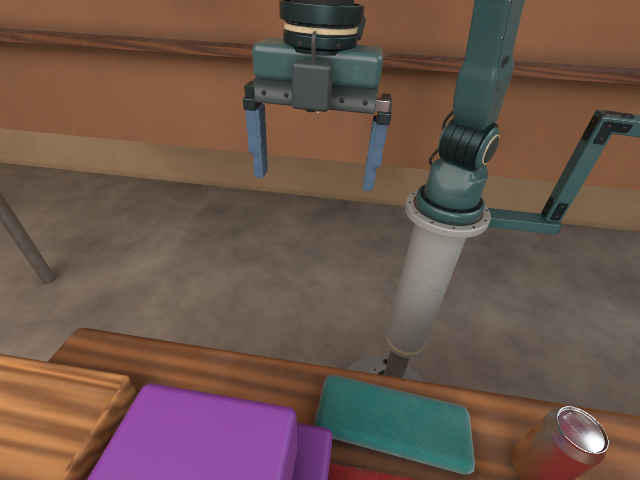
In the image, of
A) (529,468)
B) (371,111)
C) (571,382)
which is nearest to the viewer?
(371,111)

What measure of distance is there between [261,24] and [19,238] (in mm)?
1493

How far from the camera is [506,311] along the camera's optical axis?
5.517ft

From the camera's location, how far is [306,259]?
1941mm

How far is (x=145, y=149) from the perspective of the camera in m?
2.48

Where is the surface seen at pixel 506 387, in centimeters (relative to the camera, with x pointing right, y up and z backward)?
(76.8, -60.8, -136.2)

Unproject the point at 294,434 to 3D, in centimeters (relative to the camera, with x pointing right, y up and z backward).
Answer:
(-2.3, -17.5, -29.8)

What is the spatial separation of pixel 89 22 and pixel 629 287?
2.75 m

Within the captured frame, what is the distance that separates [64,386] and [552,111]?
4.407ft

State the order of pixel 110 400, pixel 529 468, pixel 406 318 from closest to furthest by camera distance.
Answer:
1. pixel 529 468
2. pixel 110 400
3. pixel 406 318

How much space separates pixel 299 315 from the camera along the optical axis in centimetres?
161.7

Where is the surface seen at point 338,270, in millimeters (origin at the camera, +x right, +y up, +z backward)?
(105, -173, -1877)

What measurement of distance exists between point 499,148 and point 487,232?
1277 mm

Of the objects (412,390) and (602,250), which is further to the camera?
(602,250)

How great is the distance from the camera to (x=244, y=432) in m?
0.28

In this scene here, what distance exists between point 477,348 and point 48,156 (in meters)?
3.32

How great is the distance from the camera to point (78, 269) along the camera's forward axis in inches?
71.41

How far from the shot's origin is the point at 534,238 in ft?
7.15

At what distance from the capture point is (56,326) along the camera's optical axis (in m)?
1.52

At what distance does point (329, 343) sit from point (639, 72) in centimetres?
135.8

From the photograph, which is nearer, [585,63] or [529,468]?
[529,468]

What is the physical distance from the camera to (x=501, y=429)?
19.28 inches

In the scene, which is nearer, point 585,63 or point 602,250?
point 585,63
